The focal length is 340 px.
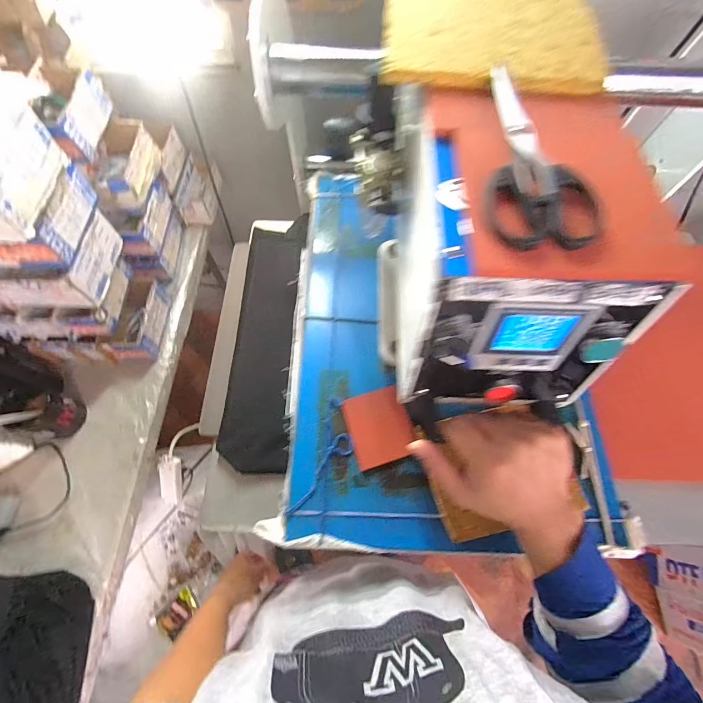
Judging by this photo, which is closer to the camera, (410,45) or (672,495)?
(410,45)

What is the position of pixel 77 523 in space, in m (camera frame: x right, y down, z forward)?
(-0.497, 0.312, 0.616)

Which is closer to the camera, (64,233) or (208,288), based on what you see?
(64,233)

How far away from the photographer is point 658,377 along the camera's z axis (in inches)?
32.94

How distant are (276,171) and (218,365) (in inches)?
31.81

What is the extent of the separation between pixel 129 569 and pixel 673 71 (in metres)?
1.60

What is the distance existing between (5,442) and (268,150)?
984 mm

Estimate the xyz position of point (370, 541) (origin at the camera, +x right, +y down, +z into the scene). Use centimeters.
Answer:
(2.2, 22.3, 39.9)

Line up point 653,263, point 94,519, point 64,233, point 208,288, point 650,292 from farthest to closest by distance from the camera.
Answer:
point 208,288 → point 653,263 → point 94,519 → point 64,233 → point 650,292

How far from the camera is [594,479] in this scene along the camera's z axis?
421 mm

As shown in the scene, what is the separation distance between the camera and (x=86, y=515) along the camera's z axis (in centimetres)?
62.0

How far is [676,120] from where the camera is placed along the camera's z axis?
0.67 meters

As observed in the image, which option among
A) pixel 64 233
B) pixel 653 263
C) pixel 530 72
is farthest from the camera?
pixel 653 263

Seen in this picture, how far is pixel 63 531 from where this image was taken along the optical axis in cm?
60.8

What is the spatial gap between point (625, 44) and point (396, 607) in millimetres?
1075

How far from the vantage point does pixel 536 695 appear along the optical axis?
200 mm

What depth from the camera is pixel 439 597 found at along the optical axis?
36.9 cm

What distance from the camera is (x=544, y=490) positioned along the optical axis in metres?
0.28

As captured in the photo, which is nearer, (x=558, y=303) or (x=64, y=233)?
(x=558, y=303)

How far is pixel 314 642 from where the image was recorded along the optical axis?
0.29m

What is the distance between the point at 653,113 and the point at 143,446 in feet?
4.00

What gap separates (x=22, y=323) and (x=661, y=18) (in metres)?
1.30

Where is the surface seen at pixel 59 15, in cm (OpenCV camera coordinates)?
(-57.8, -66.5, 67.4)
